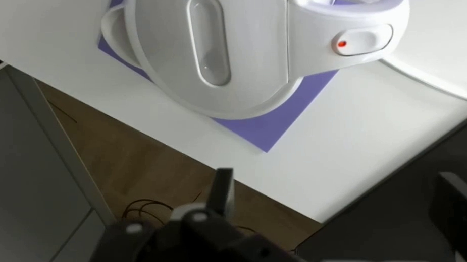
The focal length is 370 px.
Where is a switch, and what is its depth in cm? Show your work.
Pixel: (358, 41)
Edges: (361, 28), (365, 53)
Apparent span = sqrt((365 - 361)^2 + (53 - 28)^2) = 25 px
Actual span: about 1.6 cm
Depth = focal length * actual span / apparent span = 370 * 1.6 / 25 = 23.7 cm
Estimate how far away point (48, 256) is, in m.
1.591
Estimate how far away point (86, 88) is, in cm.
52.4
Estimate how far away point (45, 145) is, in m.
1.556
